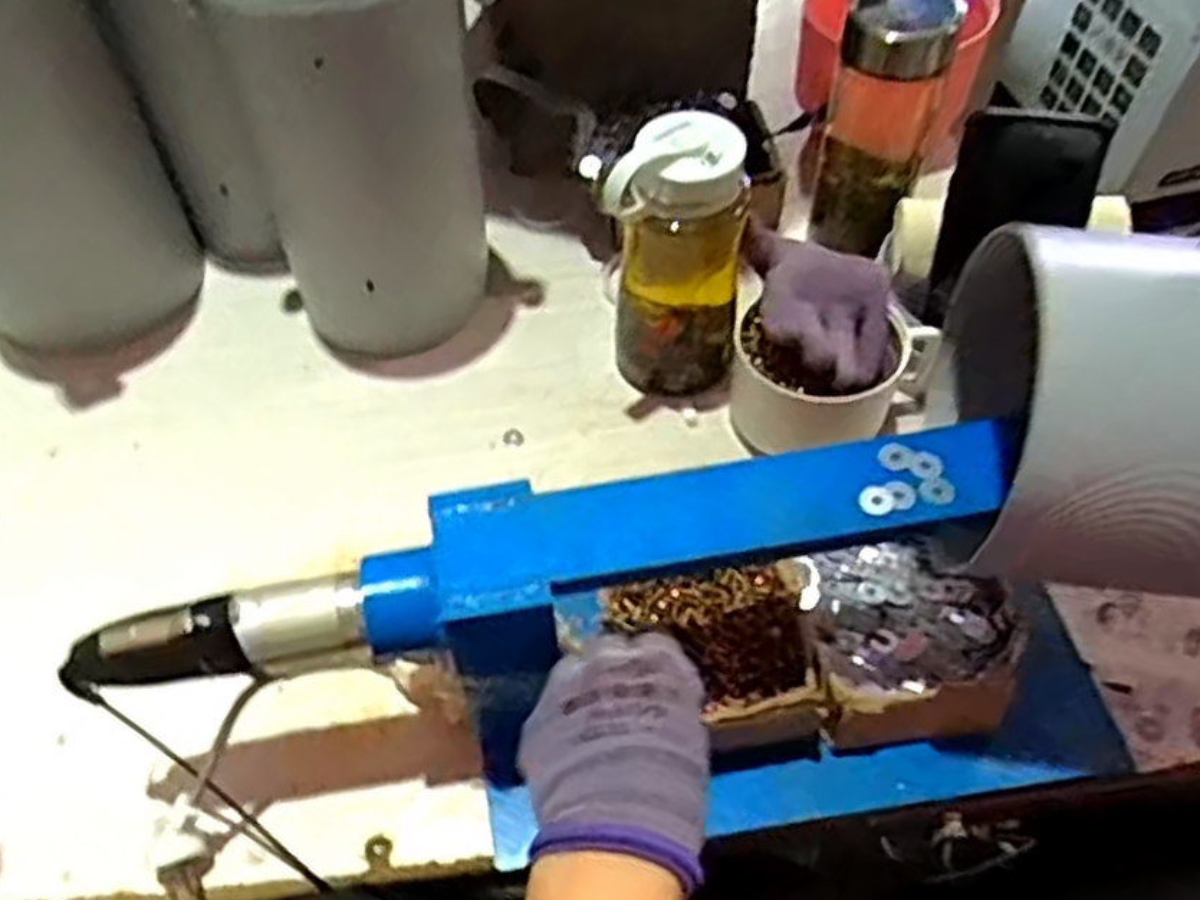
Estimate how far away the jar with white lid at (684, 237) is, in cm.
68.5
